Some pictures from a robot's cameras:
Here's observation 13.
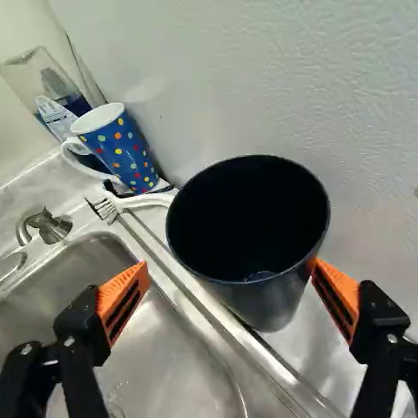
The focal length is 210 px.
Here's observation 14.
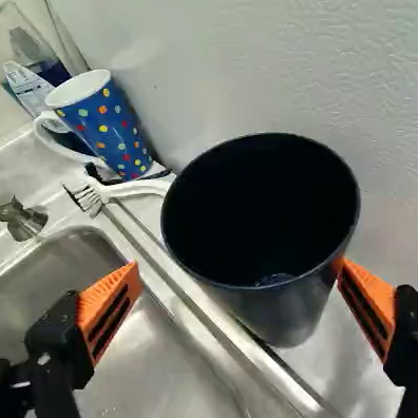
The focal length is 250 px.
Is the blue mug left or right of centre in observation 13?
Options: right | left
left
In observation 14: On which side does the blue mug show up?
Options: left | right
left
